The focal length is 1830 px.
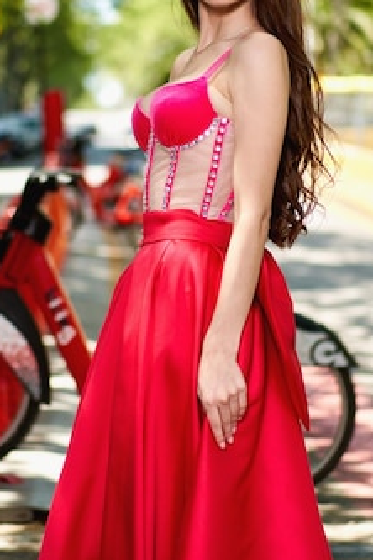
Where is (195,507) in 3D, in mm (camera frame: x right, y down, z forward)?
(17, 421, 3402)

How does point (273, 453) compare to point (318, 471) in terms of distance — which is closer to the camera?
point (273, 453)

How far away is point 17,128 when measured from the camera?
5531 cm

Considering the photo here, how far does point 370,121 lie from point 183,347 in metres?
27.8

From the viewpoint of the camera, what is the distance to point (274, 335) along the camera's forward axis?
3.49 meters

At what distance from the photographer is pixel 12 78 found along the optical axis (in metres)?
68.7

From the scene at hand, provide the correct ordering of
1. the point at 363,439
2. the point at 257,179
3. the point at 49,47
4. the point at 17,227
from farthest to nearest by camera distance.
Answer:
the point at 49,47 > the point at 363,439 > the point at 17,227 > the point at 257,179

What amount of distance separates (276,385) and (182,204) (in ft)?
1.29

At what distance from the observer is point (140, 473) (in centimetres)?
349

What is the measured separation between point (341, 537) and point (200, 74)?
321 cm

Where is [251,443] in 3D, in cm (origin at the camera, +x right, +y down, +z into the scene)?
(12, 31, 346)

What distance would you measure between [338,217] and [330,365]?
18816 millimetres

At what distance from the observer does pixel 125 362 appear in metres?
3.54

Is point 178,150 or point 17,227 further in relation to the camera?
point 17,227

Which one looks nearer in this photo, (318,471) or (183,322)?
(183,322)

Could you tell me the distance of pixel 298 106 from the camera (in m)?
3.50

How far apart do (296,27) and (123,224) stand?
15403 millimetres

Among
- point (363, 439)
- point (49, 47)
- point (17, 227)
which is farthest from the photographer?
point (49, 47)

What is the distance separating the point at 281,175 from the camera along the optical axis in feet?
11.7

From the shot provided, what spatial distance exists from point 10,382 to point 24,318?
0.99ft

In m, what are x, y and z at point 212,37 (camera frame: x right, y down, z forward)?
(0.05, -0.47, 3.56)

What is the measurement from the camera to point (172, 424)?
3476 mm

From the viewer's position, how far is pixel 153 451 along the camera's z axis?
11.4 ft
